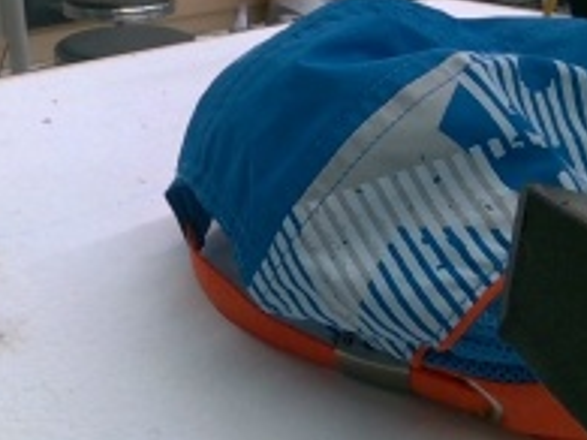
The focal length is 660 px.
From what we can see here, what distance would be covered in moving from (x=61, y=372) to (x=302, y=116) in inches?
4.03

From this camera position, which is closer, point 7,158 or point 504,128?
point 504,128

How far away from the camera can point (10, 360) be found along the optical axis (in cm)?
19.0

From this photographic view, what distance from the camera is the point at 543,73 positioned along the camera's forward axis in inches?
6.82

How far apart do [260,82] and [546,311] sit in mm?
115

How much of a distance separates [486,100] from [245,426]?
0.338 feet

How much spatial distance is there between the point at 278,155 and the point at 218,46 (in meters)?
0.362

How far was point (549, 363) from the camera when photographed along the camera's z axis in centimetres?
9.4

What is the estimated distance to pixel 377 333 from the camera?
0.573 ft

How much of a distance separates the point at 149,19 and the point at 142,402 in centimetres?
168.7

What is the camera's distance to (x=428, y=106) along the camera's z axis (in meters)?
0.167

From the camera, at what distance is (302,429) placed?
179 millimetres

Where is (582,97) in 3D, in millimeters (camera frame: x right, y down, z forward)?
(69, -30, 173)

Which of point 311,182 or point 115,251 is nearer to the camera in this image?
point 311,182

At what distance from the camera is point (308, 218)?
175 millimetres

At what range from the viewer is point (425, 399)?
19.3 centimetres

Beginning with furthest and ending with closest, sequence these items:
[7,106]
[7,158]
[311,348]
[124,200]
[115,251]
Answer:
[7,106]
[7,158]
[124,200]
[115,251]
[311,348]

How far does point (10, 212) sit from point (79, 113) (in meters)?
0.126

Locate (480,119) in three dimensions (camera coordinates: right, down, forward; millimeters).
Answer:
(44, -25, 167)

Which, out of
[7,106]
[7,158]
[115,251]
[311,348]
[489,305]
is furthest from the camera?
[7,106]

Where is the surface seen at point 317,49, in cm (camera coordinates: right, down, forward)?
(0.6, -4.8, 18.6)

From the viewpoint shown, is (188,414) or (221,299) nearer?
(188,414)

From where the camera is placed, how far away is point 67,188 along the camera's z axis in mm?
290
